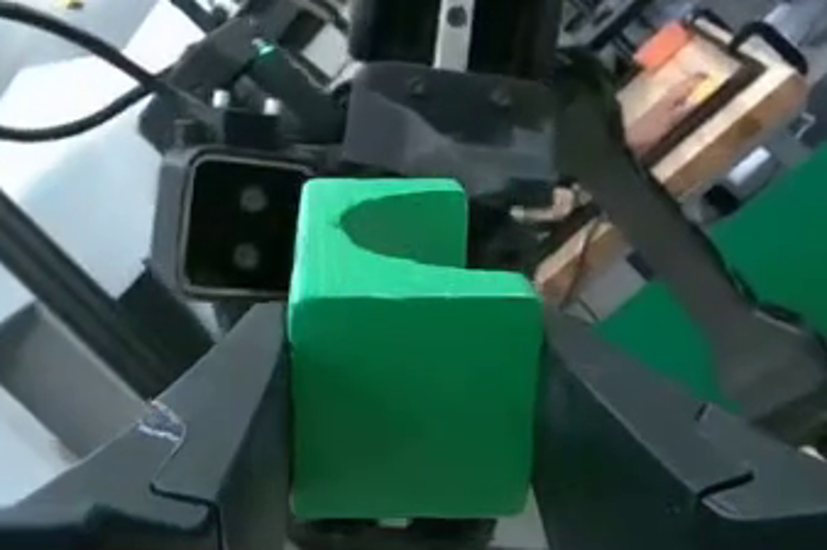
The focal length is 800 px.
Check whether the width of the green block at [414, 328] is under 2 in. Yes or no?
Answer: Yes
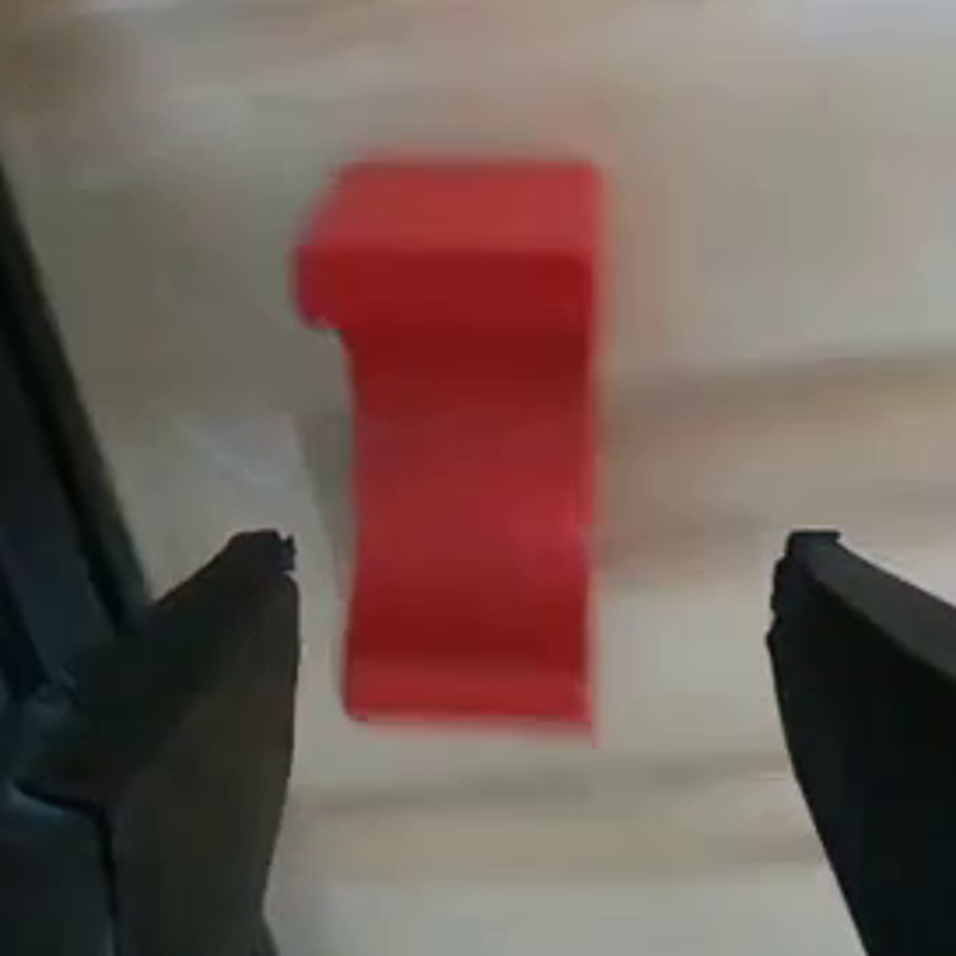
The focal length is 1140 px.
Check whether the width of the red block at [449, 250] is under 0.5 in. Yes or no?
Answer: No
